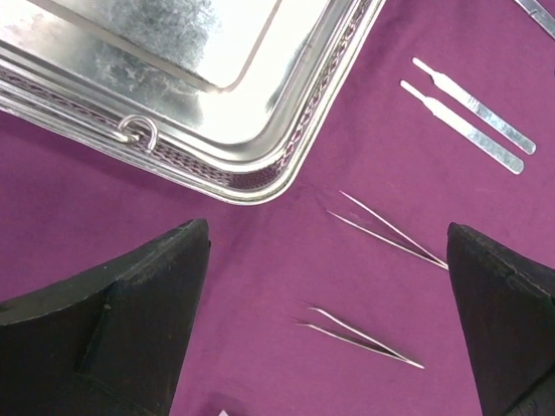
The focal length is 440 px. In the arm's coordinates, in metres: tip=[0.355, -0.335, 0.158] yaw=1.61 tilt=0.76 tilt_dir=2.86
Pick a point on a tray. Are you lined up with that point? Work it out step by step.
Tray: pixel (166, 43)
Where the gripper would land if lowered vertically: (289, 193)
Offset right in the image: about -0.057 m
Offset up in the image: about 0.077 m
Image right, in the arm's axes = (cos(yaw), sin(yaw)) = (cos(1.61), sin(1.61)) = (-0.039, 0.999)
Image up, in the arm's axes = (-sin(yaw), cos(yaw)) = (-0.999, -0.039)
Move = offset right * image right + offset up * image up = -0.057 * (-0.039, 0.999) + 0.077 * (-0.999, -0.039) = (-0.075, -0.060) m
Target = tip + move = (0.355, -0.335) + (-0.075, -0.060) = (0.280, -0.395) m
Length of the move = sqrt((-0.075)^2 + (-0.060)^2) = 0.096 m
Lined up (within 0.02 m)? 0.096 >= 0.02, so no
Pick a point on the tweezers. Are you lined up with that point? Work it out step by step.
Tweezers: pixel (370, 345)
Where the gripper would land if lowered vertically: (289, 193)
Offset right in the image: about 0.073 m
Offset up in the image: about -0.134 m
Image right, in the arm's axes = (cos(yaw), sin(yaw)) = (cos(1.61), sin(1.61)) = (-0.039, 0.999)
Image up, in the arm's axes = (-sin(yaw), cos(yaw)) = (-0.999, -0.039)
Move = offset right * image right + offset up * image up = 0.073 * (-0.039, 0.999) + (-0.134) * (-0.999, -0.039) = (0.131, 0.078) m
Target = tip + move = (0.355, -0.335) + (0.131, 0.078) = (0.486, -0.257) m
Length of the move = sqrt(0.131^2 + 0.078^2) = 0.152 m
Lined up (within 0.02 m)? 0.152 >= 0.02, so no
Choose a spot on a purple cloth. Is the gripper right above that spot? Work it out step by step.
Purple cloth: pixel (30, 207)
Where the gripper would land if lowered vertically: (289, 193)
Offset right in the image: about -0.135 m
Offset up in the image: about -0.014 m
Image right, in the arm's axes = (cos(yaw), sin(yaw)) = (cos(1.61), sin(1.61)) = (-0.039, 0.999)
Image up, in the arm's axes = (-sin(yaw), cos(yaw)) = (-0.999, -0.039)
Move = offset right * image right + offset up * image up = -0.135 * (-0.039, 0.999) + (-0.014) * (-0.999, -0.039) = (0.019, -0.134) m
Target = tip + move = (0.355, -0.335) + (0.019, -0.134) = (0.374, -0.469) m
Length of the move = sqrt(0.019^2 + (-0.134)^2) = 0.135 m
Lined up (within 0.02 m)? 0.135 >= 0.02, so no
